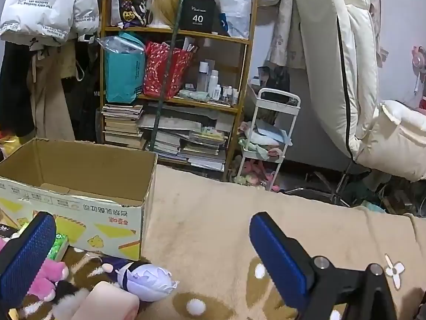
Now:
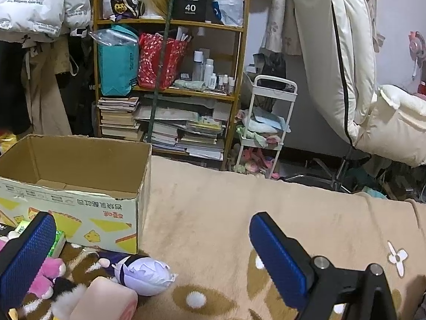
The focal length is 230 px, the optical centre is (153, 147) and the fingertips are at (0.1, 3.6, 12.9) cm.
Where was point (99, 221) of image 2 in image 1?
[104, 227]
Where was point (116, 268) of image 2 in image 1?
[119, 274]
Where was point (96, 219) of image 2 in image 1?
[101, 225]
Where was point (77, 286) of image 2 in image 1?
[79, 290]
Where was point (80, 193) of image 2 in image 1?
[86, 198]
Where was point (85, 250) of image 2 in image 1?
[88, 255]
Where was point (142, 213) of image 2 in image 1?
[146, 220]
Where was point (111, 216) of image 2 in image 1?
[116, 222]
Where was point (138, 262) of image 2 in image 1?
[141, 268]
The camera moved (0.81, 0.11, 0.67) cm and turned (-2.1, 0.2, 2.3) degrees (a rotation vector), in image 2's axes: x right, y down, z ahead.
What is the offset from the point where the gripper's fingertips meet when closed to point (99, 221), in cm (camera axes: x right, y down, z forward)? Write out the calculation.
In image 1: (104, 227)
Lens distortion: small
With the camera's turn undone = (104, 227) rotated by (2.1, -0.2, -2.3) degrees = (107, 220)
Disparity in x = 107 − 99 = 8 px, too small to triangulate
Estimated depth ≈ 28.5 cm
Right of the camera ≈ -7.0 cm
Down from the camera ≈ 9.8 cm
Offset = (right, down, depth) − fingertips = (-7.0, 9.8, 28.5) − (0.1, 3.6, 12.9) = (-7.1, 6.2, 15.6) cm
Would closing now pinch that exact spot? no
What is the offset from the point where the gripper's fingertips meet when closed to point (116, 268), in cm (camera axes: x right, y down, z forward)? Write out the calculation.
In image 1: (119, 274)
Lens distortion: too large to triangulate
Estimated depth ≈ 24.0 cm
Right of the camera ≈ -4.3 cm
Down from the camera ≈ 14.2 cm
Offset = (right, down, depth) − fingertips = (-4.3, 14.2, 24.0) − (0.1, 3.6, 12.9) = (-4.4, 10.6, 11.1) cm
Would closing now pinch that exact spot? no
